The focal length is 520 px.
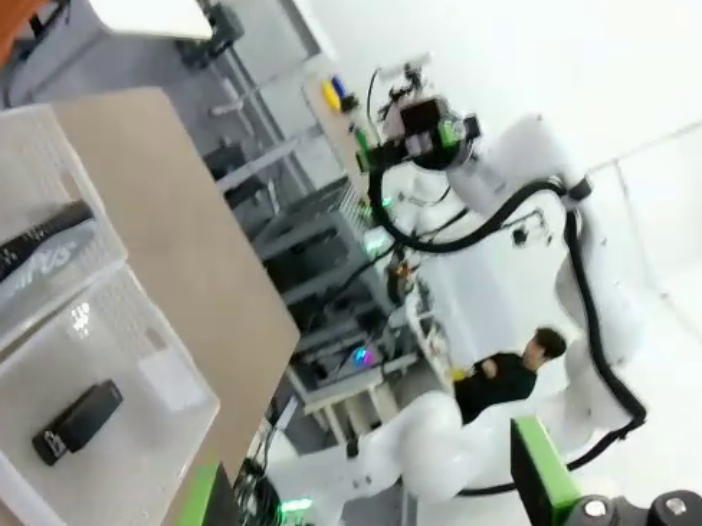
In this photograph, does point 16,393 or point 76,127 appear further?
point 76,127

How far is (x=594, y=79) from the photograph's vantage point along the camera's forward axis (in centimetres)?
363.8

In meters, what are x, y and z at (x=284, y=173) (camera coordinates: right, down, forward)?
(-0.490, -0.664, 3.793)

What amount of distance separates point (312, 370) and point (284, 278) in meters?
0.57

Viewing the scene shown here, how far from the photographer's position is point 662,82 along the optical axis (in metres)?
3.52

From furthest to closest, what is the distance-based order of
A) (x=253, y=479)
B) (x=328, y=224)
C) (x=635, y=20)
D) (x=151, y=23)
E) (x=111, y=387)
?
1. (x=635, y=20)
2. (x=328, y=224)
3. (x=151, y=23)
4. (x=253, y=479)
5. (x=111, y=387)

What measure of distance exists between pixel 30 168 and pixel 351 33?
3689mm

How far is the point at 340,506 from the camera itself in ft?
3.05

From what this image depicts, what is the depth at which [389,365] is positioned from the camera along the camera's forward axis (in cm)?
277.2

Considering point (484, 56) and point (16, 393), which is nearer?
point (16, 393)

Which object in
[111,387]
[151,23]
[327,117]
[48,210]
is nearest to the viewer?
[111,387]

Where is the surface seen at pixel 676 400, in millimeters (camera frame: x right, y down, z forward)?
(2149, 869, 2893)

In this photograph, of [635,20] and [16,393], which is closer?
[16,393]

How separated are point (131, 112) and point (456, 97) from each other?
343.9 cm

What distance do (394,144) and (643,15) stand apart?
3.96m

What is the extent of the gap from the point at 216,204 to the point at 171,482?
0.61 m

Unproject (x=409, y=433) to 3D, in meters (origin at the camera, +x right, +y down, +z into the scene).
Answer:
(0.104, 0.302, 0.893)

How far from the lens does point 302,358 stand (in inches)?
117.74

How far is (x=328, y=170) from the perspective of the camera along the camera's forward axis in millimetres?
4137

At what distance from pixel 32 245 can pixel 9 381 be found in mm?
139

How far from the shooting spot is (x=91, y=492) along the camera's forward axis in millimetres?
454

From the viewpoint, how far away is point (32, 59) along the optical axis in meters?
1.73

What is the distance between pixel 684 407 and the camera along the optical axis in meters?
2.79
